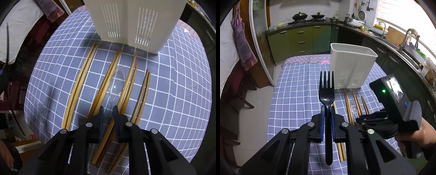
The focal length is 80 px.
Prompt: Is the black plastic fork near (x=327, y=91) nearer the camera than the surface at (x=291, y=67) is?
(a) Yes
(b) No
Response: a

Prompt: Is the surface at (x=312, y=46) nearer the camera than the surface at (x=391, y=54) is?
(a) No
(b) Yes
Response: a

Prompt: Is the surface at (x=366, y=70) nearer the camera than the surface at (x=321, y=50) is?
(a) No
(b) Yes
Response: b

